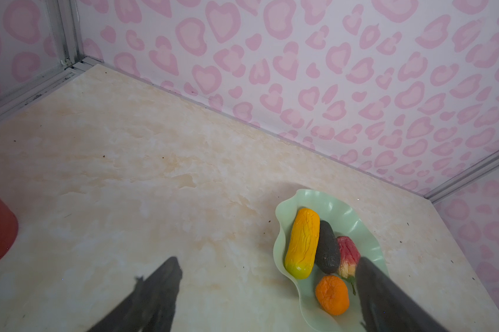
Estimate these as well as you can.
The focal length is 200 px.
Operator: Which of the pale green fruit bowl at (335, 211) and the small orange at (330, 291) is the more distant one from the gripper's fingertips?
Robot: the pale green fruit bowl
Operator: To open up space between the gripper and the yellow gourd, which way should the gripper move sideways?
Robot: left
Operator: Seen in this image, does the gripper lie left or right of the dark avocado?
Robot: left
